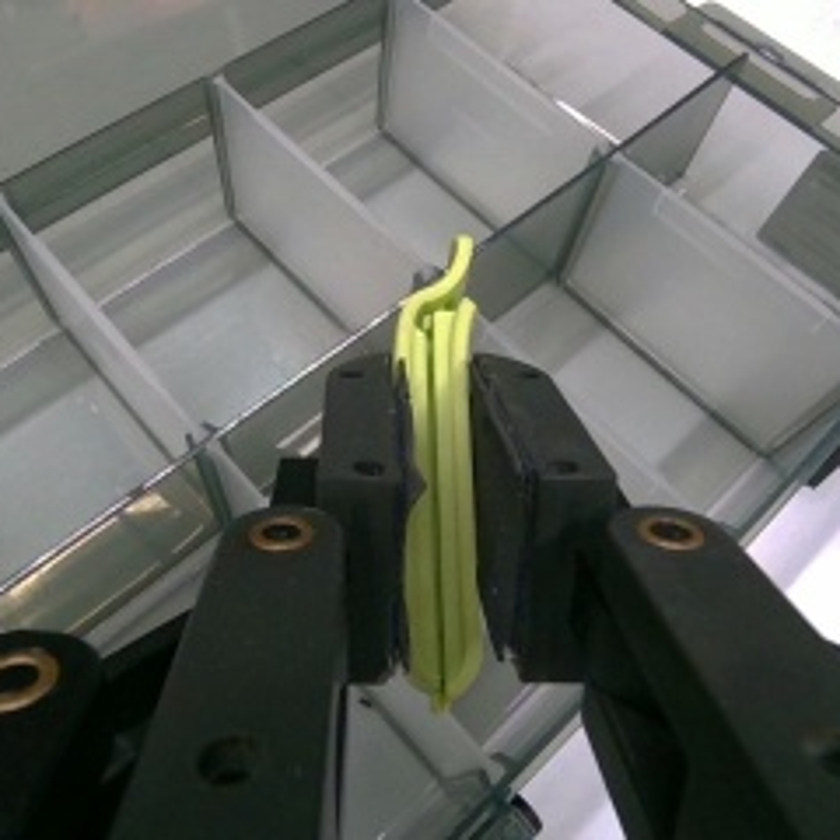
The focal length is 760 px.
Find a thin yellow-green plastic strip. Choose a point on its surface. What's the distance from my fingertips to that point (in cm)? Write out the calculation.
Where the fingertips would meet: pixel (449, 433), depth: about 11.2 cm
Thin yellow-green plastic strip: pixel (435, 327), depth: about 9.6 cm
Forward = object depth - fingertip depth = 9.6 - 11.2 = -1.6 cm
Right of the fingertips: about -0.3 cm
Down from the fingertips: about -1.4 cm
Straight-line distance = sqrt(forward^2 + right^2 + down^2) = sqrt((-1.6)^2 + (-0.3)^2 + (-1.4)^2) = 2.1 cm
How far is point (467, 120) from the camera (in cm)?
17.1
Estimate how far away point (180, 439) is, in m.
0.130
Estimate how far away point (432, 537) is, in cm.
9.1
